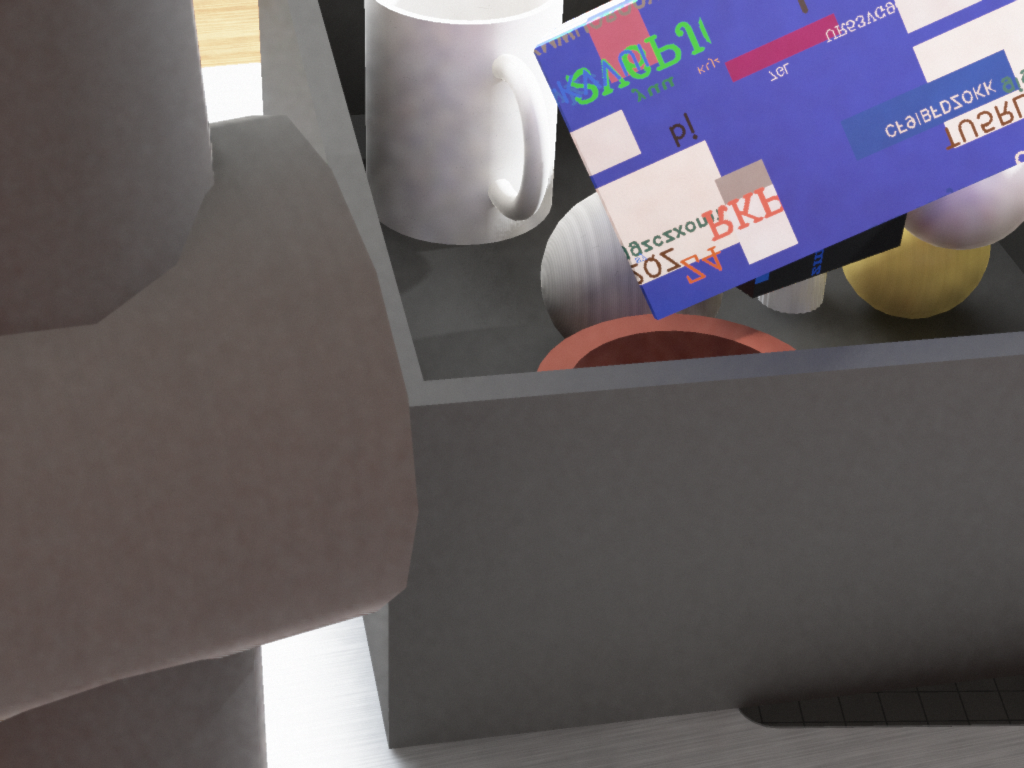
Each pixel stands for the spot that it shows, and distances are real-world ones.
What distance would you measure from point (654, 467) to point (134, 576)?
0.695ft

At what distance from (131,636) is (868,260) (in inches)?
17.34

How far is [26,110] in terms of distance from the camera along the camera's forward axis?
300 millimetres

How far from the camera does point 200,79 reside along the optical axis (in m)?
0.331

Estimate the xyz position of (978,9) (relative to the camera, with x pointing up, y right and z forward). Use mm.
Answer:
(103, 128, 528)

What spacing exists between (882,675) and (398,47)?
0.312m

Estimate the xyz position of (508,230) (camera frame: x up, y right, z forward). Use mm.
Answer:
(62, -1, 779)

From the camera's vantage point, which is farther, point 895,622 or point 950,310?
point 950,310

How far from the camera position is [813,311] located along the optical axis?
744 millimetres

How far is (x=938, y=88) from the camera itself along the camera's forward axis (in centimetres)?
53.4

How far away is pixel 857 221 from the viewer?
21.46 inches

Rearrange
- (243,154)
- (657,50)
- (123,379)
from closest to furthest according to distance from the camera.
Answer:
1. (123,379)
2. (243,154)
3. (657,50)

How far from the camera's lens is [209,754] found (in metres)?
0.376

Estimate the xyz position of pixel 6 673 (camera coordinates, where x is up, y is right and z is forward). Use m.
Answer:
(-0.049, -0.086, 0.325)

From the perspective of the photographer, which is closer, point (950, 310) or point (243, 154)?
point (243, 154)

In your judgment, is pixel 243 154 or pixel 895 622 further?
pixel 895 622

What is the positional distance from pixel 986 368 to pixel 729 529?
81 mm

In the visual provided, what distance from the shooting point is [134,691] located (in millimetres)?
353

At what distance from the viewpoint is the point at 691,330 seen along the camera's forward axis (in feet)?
2.106

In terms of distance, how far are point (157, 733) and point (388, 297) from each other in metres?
0.187

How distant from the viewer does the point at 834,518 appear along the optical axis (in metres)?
0.532

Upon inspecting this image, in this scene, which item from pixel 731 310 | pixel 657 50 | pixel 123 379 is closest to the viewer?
pixel 123 379

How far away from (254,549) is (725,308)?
435 mm
